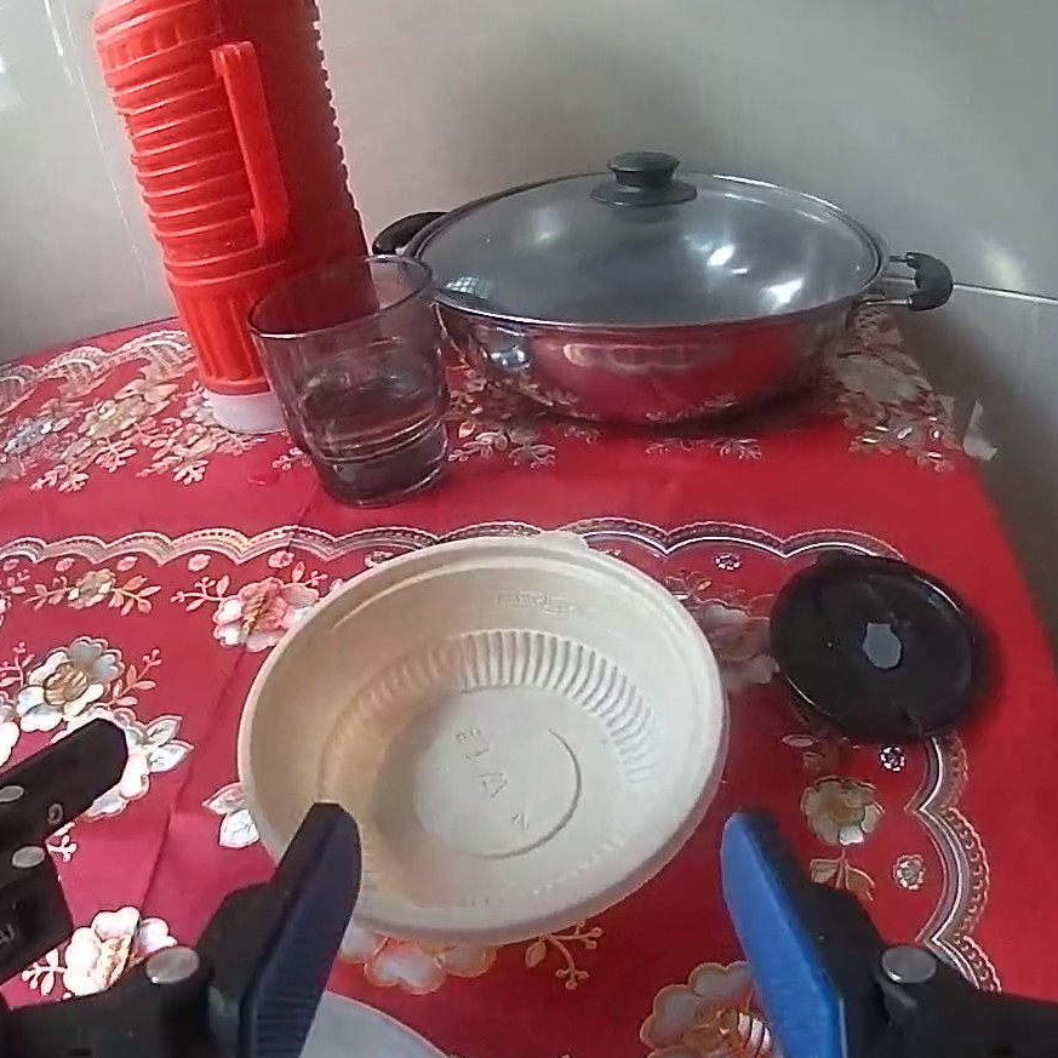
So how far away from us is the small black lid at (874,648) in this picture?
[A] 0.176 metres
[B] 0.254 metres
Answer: B
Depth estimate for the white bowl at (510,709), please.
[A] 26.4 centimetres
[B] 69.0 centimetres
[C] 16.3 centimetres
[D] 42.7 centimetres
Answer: A
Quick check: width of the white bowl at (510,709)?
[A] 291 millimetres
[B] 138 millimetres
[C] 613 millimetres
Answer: B
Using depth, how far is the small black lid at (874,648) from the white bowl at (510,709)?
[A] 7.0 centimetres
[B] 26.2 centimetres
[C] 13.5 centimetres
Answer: C
